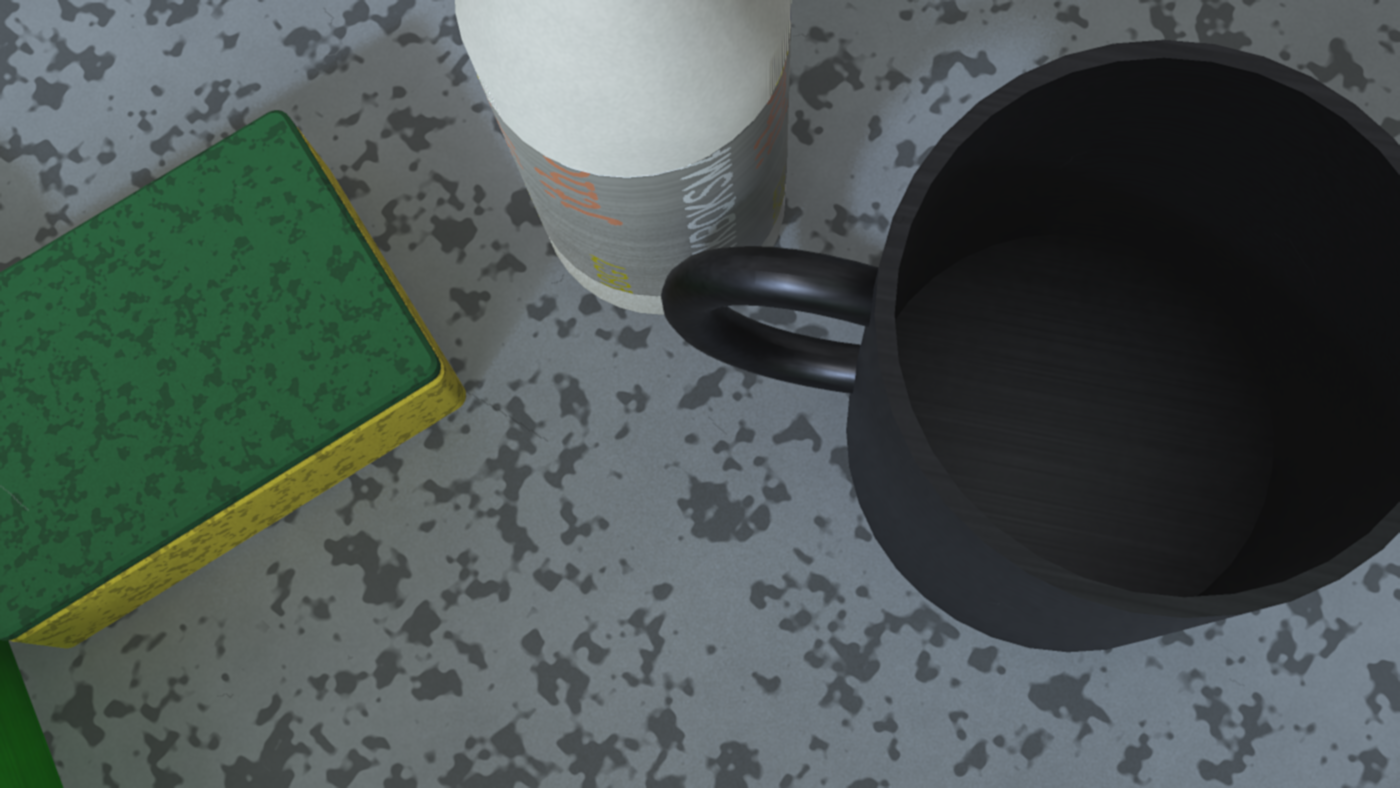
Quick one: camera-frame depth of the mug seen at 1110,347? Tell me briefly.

13.4 in or so.

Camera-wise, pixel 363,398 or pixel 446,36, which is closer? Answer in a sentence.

Pixel 363,398 is closer to the camera.

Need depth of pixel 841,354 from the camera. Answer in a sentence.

It's roughly 12.5 in from the lens.

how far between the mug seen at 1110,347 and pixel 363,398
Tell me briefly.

Somewhere around 6.0 in.

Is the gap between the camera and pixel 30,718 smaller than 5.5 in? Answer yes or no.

no

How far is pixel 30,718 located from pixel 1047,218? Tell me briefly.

Best guess: 9.0 in.

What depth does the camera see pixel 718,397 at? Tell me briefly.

13.6 in from the camera.

